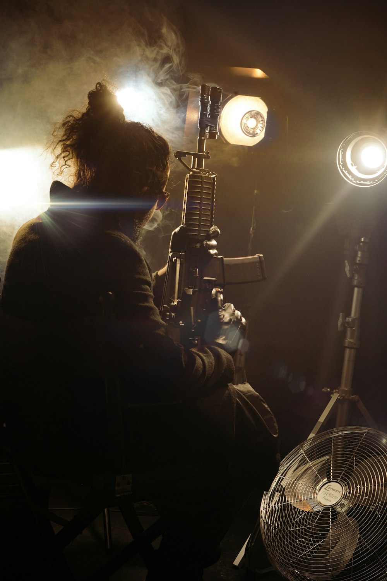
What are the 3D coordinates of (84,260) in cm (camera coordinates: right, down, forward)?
(-27, -7, 108)

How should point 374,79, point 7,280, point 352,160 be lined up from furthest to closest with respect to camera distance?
point 374,79 → point 352,160 → point 7,280

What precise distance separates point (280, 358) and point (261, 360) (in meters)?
0.13

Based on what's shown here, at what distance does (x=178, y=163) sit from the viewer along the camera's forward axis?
2.91 meters

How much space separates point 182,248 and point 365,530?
1285mm

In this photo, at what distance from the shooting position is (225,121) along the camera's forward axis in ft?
8.86

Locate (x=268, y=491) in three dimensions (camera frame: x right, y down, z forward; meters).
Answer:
(0.24, 0.63, 1.39)

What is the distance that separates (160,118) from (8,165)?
1.01 meters

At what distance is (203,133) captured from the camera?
210 cm

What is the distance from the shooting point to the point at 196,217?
2020 millimetres

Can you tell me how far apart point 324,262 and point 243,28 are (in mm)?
1549

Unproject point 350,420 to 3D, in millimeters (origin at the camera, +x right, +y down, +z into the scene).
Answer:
(909, 750, 2549)

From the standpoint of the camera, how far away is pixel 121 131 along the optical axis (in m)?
1.29

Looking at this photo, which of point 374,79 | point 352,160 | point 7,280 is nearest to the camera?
point 7,280

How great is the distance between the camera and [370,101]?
2.75 meters

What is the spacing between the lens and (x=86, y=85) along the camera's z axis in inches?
110

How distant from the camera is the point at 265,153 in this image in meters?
2.93

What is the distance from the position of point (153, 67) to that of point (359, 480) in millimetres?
2612

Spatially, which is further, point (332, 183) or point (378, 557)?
point (332, 183)

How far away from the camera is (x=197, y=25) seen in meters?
2.75

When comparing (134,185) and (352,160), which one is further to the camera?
(352,160)

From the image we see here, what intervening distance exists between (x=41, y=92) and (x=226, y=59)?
3.85 ft

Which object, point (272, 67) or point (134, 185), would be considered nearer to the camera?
point (134, 185)
